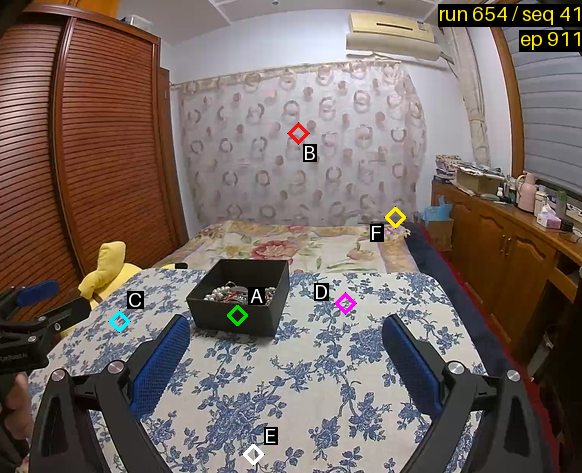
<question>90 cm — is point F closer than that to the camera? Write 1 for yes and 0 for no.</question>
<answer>0</answer>
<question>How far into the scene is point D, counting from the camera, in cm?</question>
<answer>36.5 cm</answer>
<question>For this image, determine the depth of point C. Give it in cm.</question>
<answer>33.1 cm</answer>
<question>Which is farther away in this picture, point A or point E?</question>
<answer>Point A</answer>
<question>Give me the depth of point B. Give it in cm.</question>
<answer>198.6 cm</answer>
